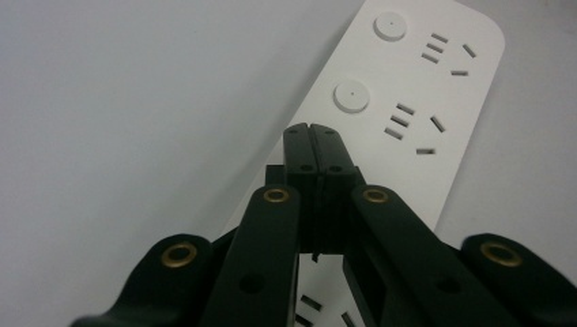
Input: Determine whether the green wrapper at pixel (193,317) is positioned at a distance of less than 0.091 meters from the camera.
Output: I can't tell, because I don't see any green wrapper.
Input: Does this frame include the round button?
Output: yes
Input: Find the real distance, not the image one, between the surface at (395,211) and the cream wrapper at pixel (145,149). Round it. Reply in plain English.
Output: I'd need a view that shows the cream wrapper, and this one doesn't.
